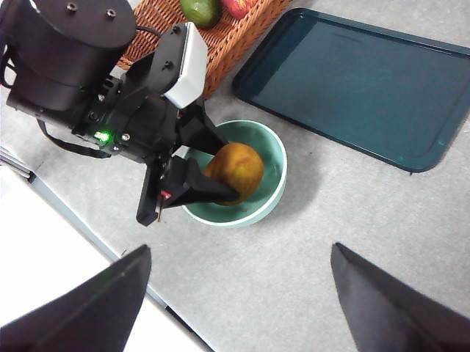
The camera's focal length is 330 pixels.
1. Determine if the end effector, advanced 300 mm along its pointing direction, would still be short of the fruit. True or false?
false
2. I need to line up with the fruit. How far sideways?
5 mm left
